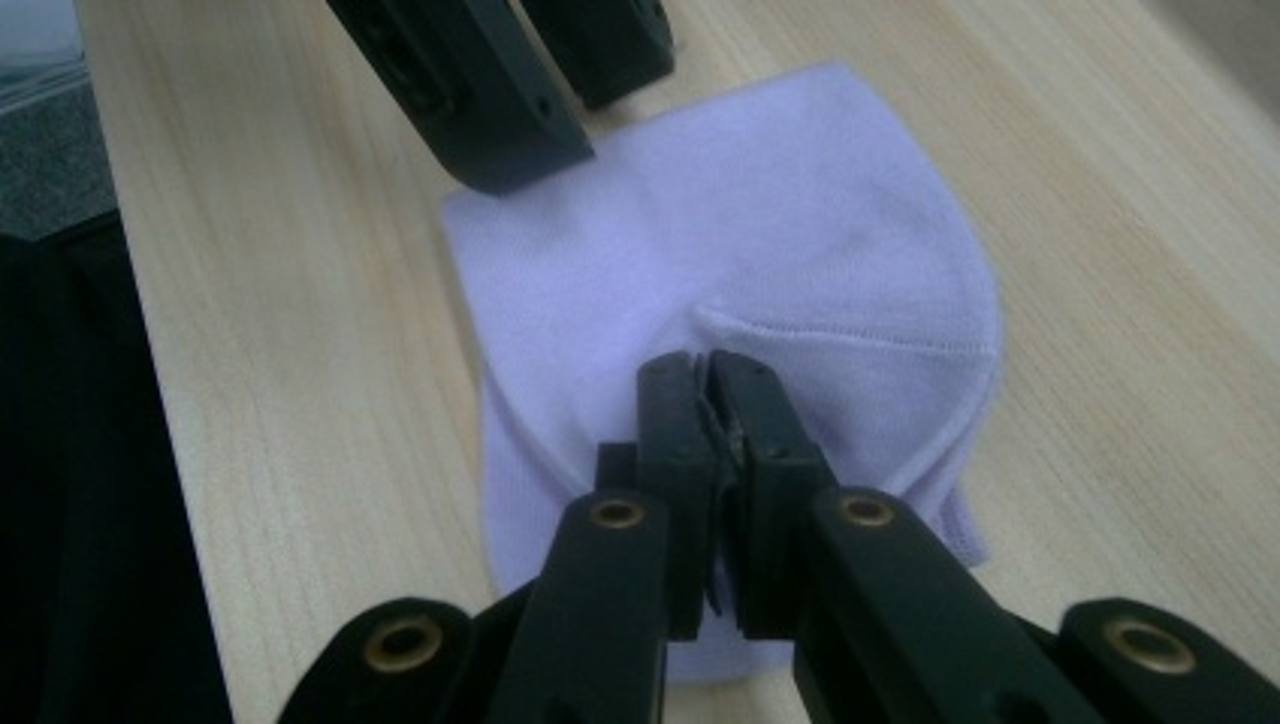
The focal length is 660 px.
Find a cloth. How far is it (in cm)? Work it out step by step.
Location: (756, 257)
Edges: (485, 369), (997, 303)
Span in pixels = √((997 − 485)² + (369 − 303)²) = 516 px
Real span ≈ 7.8 cm
Depth = focal length × real span / span in pixels = 660 × 7.8 / 516 = 10.0 cm
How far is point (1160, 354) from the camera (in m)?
0.122
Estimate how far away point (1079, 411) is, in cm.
11.9
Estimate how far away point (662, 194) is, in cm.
10.9
